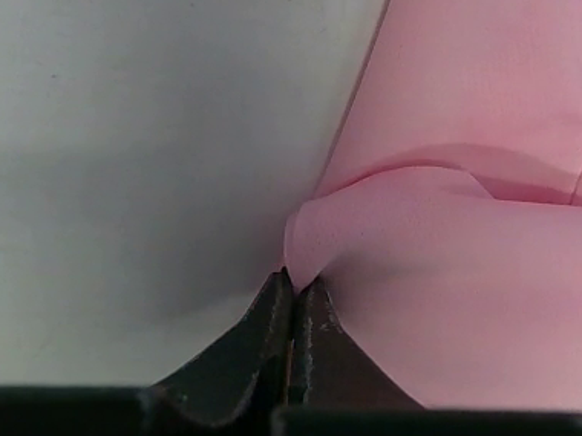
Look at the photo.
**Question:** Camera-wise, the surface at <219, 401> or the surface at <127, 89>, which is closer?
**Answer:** Going with the surface at <219, 401>.

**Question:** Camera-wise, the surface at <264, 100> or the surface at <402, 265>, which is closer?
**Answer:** Going with the surface at <264, 100>.

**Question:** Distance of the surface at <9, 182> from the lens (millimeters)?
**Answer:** About 120mm.

